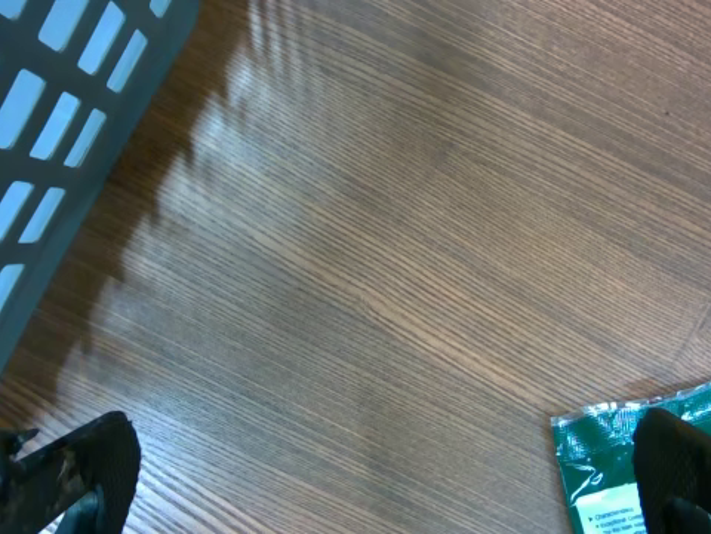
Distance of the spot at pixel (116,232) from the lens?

26.1 centimetres

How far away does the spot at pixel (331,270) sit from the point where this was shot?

25.4 centimetres

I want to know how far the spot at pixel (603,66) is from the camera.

24.6 centimetres

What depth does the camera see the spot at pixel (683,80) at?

24.3 centimetres

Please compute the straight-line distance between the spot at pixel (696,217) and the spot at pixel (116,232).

30.8 centimetres

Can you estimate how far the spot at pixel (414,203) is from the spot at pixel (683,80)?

15.9 centimetres

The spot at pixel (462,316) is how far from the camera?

25.0 centimetres

